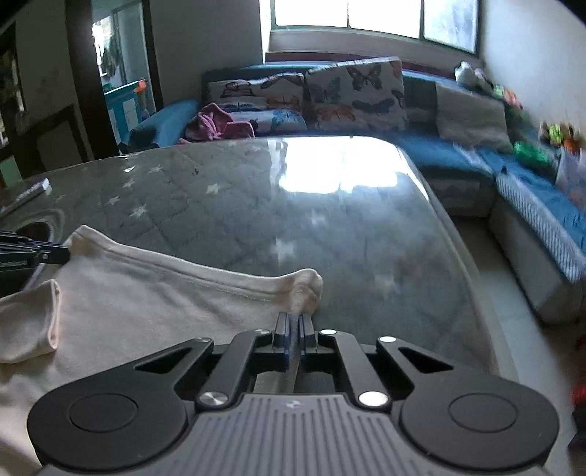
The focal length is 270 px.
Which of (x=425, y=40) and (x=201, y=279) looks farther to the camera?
(x=425, y=40)

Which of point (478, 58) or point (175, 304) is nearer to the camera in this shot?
point (175, 304)

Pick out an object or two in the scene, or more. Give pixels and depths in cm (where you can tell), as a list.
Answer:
- toys [556,134]
- cream garment [146,310]: 15.9 cm

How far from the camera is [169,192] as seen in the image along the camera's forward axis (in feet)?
1.012

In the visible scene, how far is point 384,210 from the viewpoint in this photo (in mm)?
266

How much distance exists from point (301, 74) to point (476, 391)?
5.523ft

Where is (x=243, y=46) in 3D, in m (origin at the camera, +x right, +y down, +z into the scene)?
(-0.323, -1.321, 1.311)

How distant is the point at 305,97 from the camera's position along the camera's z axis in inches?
54.66

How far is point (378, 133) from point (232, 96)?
2.789 ft

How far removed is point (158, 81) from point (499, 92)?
240.6cm

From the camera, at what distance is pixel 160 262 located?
7.17 inches

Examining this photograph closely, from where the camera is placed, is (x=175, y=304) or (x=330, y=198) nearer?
(x=175, y=304)

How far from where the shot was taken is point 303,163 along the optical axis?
0.346m

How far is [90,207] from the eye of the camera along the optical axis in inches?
11.79

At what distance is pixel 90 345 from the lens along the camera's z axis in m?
0.137

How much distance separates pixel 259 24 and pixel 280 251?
68.81 inches

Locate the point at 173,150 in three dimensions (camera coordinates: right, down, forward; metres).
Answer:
(-0.210, -0.183, 0.414)

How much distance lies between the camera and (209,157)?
37.5 centimetres
